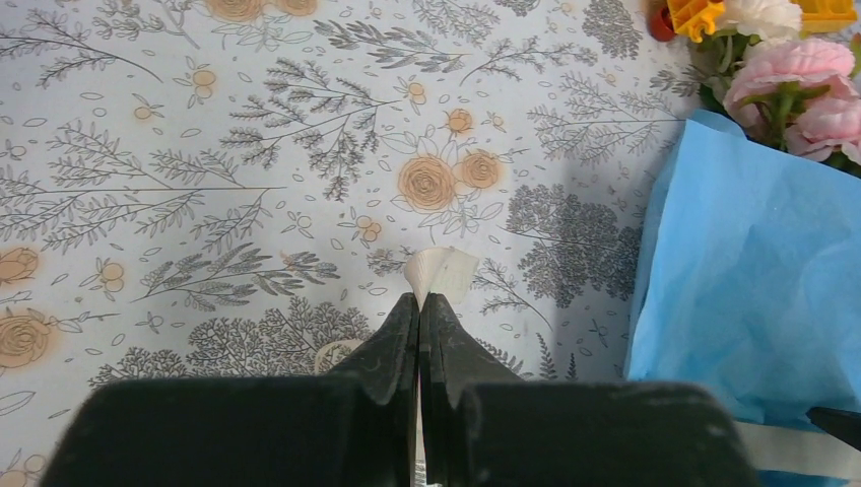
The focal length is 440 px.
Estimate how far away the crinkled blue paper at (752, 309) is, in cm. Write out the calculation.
True span ≈ 15.0 cm
Endpoints: (737, 418), (776, 151)
Span in pixels = √((776 − 737)² + (418 − 151)²) = 270 px
Distance = focal length × true span / span in pixels = 440 × 15.0 / 270 = 24.4 cm
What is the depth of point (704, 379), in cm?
24.0
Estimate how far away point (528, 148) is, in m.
0.323
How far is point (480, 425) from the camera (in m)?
0.031
